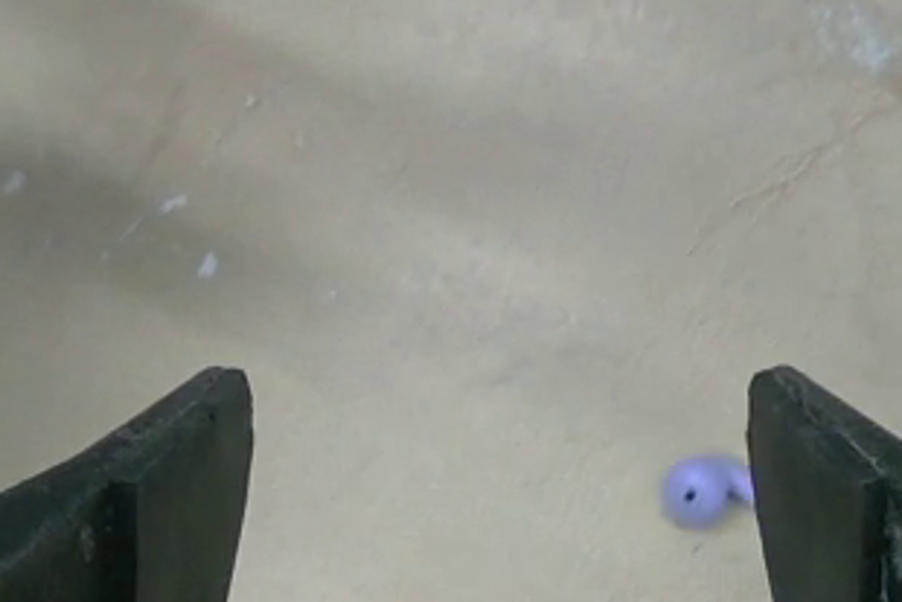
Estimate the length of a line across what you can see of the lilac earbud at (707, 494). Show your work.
Physical span ≈ 1.7 cm
Endpoints: (707, 455), (707, 527)
Apparent span = 527 - 455 = 72 px
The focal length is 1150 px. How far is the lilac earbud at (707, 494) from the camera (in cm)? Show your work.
Depth = focal length · physical span / apparent span = 1150 · 1.7 / 72 = 27.2 cm
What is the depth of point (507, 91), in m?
0.305
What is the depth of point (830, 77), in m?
0.285
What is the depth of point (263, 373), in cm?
30.9
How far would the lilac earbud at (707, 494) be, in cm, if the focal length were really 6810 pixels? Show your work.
Depth = focal length · physical span / apparent span = 6810 · 1.7 / 72 = 160.8 cm
